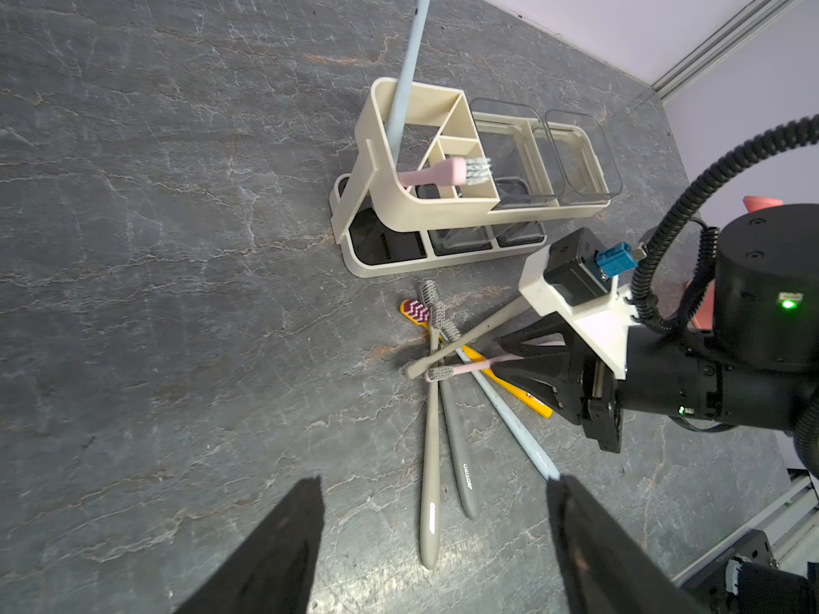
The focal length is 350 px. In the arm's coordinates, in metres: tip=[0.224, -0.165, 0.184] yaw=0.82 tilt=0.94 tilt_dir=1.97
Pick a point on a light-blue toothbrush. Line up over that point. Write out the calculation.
Light-blue toothbrush: at (402, 80)
Where the gripper would land: (309, 465)
Error right in the image ≈ 0.006 m
Error up in the image ≈ 0.204 m
Image right, in the arm's axes = (cos(yaw), sin(yaw)) = (cos(0.82), sin(0.82)) = (0.682, 0.731)
Image up, in the arm's axes = (-sin(yaw), cos(yaw)) = (-0.731, 0.682)
Move = error right × image right + error up × image up = 0.006 × (0.682, 0.731) + 0.204 × (-0.731, 0.682) = (-0.145, 0.144) m
New position = tip + move = (0.224, -0.165) + (-0.145, 0.144) = (0.079, -0.021) m
Distance to move = √((-0.145)² + 0.144²) = 0.204 m
Already lined up (within 0.02 m)? 0.204 ≥ 0.02, so no
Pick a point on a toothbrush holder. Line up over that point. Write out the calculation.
Toothbrush holder: at (440, 210)
Where the gripper would land: (309, 465)
Error right in the image ≈ 0.041 m
Error up in the image ≈ 0.138 m
Image right, in the arm's axes = (cos(yaw), sin(yaw)) = (cos(0.82), sin(0.82)) = (0.682, 0.731)
Image up, in the arm's axes = (-sin(yaw), cos(yaw)) = (-0.731, 0.682)
Move = error right × image right + error up × image up = 0.041 × (0.682, 0.731) + 0.138 × (-0.731, 0.682) = (-0.073, 0.124) m
New position = tip + move = (0.224, -0.165) + (-0.073, 0.124) = (0.151, -0.041) m
Distance to move = √((-0.073)² + 0.124²) = 0.144 m
Already lined up (within 0.02 m)? 0.144 ≥ 0.02, so no
